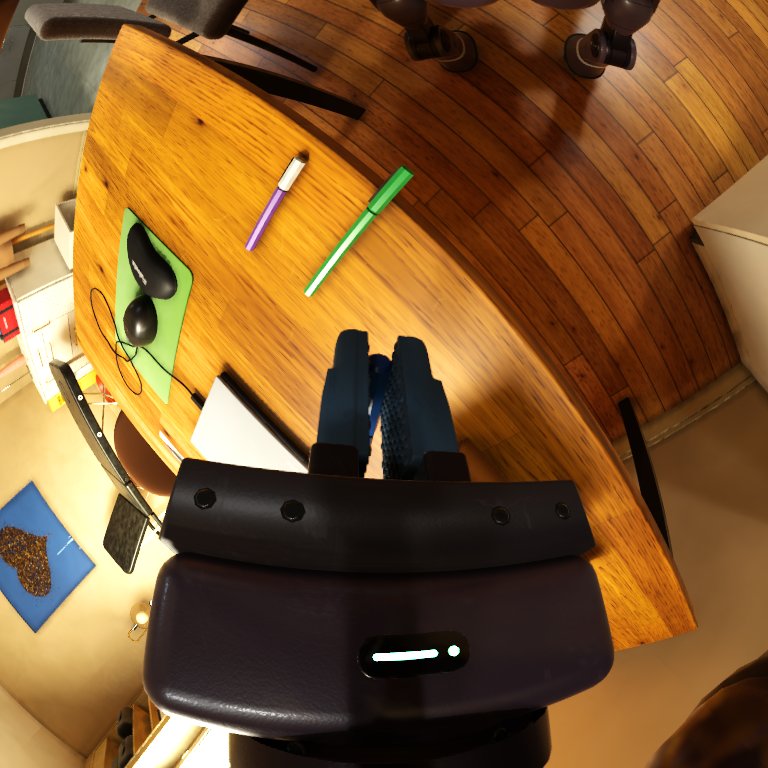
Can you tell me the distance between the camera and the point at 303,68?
2.437ft

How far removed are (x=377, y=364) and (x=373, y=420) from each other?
0.094 ft

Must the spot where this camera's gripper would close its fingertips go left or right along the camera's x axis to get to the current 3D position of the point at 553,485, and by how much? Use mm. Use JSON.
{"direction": "right", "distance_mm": 46}

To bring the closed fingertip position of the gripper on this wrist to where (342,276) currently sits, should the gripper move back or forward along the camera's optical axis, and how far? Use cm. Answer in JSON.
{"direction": "forward", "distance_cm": 13.0}

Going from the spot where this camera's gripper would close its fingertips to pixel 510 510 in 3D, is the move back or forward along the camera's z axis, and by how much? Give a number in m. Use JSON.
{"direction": "back", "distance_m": 0.064}

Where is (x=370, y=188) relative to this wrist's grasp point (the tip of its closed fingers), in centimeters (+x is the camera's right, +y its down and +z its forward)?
(-0.6, -13.7, 8.3)

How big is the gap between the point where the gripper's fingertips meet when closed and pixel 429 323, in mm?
134

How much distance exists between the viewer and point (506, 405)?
0.856 ft

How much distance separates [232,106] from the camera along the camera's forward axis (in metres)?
0.209

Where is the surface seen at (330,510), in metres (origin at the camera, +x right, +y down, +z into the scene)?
(-0.010, 0.024, 0.061)

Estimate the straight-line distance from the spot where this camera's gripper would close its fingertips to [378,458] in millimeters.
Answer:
238

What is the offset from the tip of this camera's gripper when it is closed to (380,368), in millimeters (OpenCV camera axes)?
(2, 0, -14)

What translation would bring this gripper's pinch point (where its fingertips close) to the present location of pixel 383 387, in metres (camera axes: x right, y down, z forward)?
(0.003, 0.006, -0.007)

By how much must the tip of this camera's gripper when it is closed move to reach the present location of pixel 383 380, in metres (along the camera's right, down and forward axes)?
(0.003, 0.004, -0.010)

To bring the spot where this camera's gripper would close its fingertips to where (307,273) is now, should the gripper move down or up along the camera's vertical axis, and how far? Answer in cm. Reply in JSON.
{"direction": "up", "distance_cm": 9.0}

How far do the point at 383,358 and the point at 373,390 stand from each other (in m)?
0.012

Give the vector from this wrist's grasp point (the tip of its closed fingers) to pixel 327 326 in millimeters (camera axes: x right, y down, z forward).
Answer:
(-47, -46, 161)

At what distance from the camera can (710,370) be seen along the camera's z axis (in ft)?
2.360

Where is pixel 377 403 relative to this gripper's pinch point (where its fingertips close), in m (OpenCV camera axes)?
(0.001, 0.013, -0.002)
